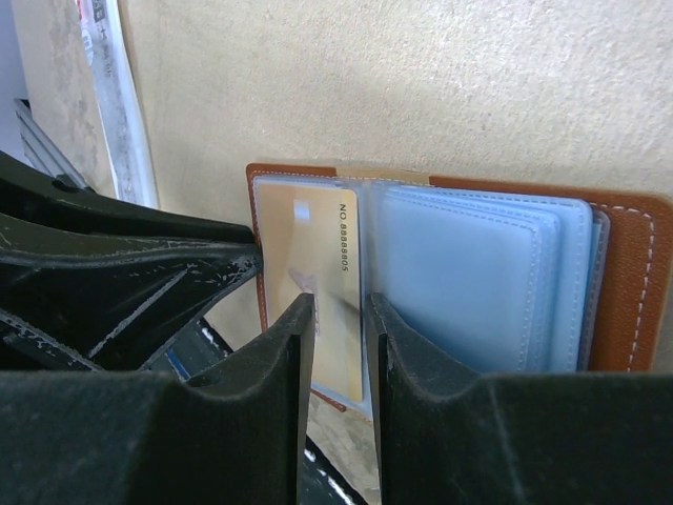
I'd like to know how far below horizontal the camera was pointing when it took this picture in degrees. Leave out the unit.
41
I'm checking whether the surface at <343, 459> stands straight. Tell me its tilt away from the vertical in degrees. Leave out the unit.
90
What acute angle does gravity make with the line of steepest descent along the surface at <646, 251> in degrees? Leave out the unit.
75
